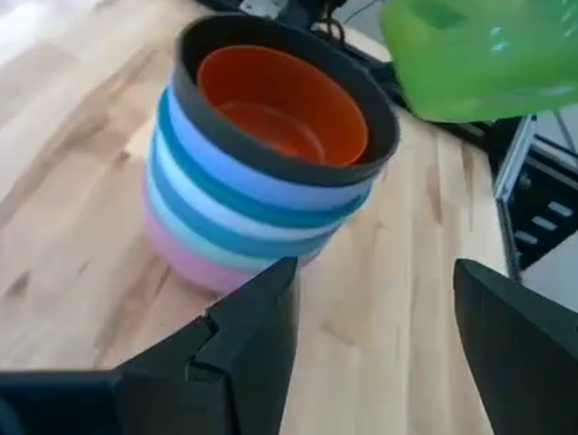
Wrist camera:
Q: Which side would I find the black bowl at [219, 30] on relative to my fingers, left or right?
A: left
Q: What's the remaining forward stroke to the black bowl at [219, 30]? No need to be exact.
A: 225 millimeters
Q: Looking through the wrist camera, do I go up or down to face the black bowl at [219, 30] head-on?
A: up
